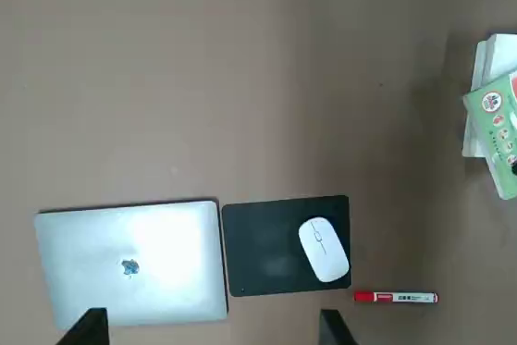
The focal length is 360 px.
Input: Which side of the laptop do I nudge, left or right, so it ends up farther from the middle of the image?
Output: Right.
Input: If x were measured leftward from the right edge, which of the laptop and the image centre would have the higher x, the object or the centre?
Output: The object.
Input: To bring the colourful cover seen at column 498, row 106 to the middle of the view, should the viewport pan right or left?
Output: Right.
